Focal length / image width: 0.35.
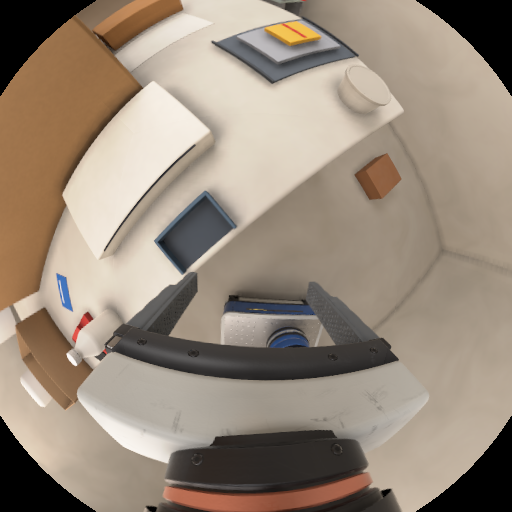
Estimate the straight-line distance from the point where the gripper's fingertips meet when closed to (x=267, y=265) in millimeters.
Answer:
868

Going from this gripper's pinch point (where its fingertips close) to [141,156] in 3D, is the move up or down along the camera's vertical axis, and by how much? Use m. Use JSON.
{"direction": "up", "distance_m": 0.207}

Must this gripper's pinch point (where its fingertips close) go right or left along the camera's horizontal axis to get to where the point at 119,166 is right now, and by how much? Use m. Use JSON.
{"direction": "left", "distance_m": 0.245}

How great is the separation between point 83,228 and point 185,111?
1.003ft

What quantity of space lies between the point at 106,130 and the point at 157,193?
19.8 cm

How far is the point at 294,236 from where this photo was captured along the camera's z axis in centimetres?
104.1

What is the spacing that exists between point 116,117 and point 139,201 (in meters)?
0.209

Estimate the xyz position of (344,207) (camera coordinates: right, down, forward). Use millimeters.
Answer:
(552, -303, 1015)

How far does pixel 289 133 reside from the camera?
0.291m

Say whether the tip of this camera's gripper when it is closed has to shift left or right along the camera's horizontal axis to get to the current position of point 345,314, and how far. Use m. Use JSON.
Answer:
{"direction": "right", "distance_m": 0.073}

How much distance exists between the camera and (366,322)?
3.967 ft

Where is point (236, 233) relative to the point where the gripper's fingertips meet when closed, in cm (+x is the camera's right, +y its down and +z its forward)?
(-3.3, -7.7, 12.6)

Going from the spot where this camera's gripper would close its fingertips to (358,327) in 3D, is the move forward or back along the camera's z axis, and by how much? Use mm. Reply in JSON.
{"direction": "back", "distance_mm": 99}

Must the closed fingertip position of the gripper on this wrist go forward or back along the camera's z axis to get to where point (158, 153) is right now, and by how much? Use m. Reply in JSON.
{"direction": "forward", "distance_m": 0.033}

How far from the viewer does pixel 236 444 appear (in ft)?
0.086

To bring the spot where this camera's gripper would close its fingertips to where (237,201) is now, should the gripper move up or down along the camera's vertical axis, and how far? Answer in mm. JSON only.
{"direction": "up", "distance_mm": 134}

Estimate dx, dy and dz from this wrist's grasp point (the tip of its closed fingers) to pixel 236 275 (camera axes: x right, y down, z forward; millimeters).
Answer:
(-113, 80, 869)

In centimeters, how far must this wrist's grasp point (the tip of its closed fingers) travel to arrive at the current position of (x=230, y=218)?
15.7

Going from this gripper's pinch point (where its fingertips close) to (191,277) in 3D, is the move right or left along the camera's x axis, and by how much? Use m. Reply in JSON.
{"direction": "left", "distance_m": 0.064}

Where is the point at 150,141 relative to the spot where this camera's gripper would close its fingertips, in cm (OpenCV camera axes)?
(-17.8, -23.3, 2.7)
